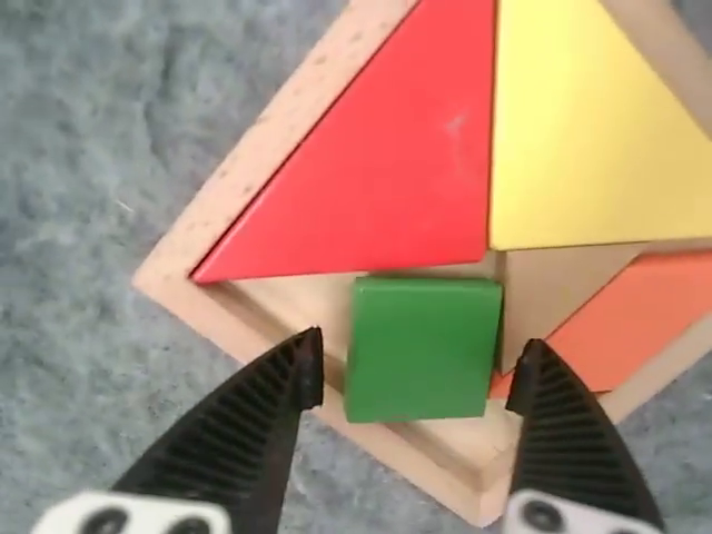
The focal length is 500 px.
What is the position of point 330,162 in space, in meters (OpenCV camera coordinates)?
(-0.005, -0.023, 0.117)

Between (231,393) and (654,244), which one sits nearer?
(231,393)

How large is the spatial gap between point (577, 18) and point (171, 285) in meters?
0.111

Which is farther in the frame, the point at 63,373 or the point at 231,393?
the point at 63,373

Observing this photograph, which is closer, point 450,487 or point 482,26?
point 482,26

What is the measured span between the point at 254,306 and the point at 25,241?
0.200ft

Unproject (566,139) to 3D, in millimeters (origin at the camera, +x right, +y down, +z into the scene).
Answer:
(49, -28, 116)

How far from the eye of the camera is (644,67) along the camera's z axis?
0.365 feet

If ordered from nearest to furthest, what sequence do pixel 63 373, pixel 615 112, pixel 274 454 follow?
pixel 274 454
pixel 615 112
pixel 63 373

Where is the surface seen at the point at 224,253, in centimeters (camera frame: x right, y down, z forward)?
(-3.1, -0.2, 12.3)

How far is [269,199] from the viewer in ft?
0.391

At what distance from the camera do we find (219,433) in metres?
0.091

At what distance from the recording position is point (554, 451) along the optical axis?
8.9cm

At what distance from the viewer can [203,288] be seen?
128 mm

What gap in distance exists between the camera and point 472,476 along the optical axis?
0.497 ft

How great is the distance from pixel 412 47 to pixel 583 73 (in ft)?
0.125

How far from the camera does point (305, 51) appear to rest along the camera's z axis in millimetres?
116

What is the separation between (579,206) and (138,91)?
108 millimetres

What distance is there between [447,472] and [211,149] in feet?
0.369

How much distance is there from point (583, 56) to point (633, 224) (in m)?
0.042

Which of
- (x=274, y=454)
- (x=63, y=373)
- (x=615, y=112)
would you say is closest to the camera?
(x=274, y=454)

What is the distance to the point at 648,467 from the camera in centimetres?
16.0

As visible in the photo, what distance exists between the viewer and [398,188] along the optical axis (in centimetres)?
11.9
